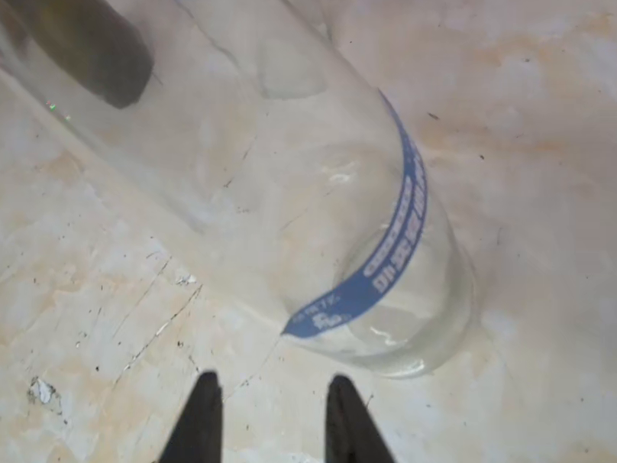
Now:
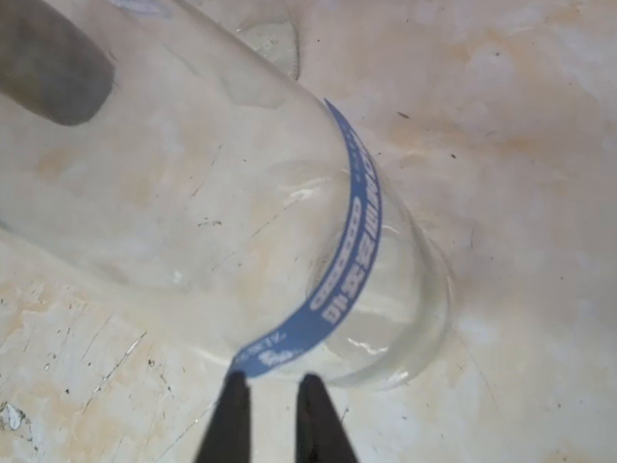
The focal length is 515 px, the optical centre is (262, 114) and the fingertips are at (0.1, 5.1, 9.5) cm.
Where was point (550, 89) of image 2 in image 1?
[579, 95]
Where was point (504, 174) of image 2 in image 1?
[531, 176]
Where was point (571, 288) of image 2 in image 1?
[595, 287]
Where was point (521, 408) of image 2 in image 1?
[543, 400]
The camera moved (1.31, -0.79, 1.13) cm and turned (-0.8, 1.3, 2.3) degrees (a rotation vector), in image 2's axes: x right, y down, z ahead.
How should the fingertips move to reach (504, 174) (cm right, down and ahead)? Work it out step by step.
Same point in image 1: (531, 176)
Lens distortion: small, but non-square pixels can throw off triangulation
Depth by eye ≈ 25.7 cm
Right of the camera ≈ 12.1 cm
Down from the camera ≈ 2.8 cm
From the fingertips = (right, down, depth) - fingertips = (12.1, 2.8, 25.7) - (0.1, 5.1, 9.5) = (12.0, -2.3, 16.2) cm
Is that point where the fingertips would close? no
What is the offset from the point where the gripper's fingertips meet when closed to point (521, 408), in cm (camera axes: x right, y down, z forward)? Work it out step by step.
Same point in image 1: (543, 400)
Lens distortion: small
Corrected for the turn = (543, 400) rotated by (0.8, -1.3, -2.3) degrees = (537, 376)
Shift in y = 376 - 408 = -32 px
Pixels from centre = 376 - 114 = 262 px
Depth = (focal length · move down - pixels from centre · move ahead) / shift = (515 · (-0.79) - 262 · 1.13) / (-32) = (-406.85 - 296.06) / (-32) = -702.91 / (-32) = 22.0 cm
Right of the camera ≈ 11.1 cm
Down from the camera ≈ 11.7 cm
From the fingertips = (right, down, depth) - fingertips = (11.1, 11.7, 22.0) - (0.1, 5.1, 9.5) = (11.0, 6.6, 12.5) cm
Is that point where the fingertips would close? no
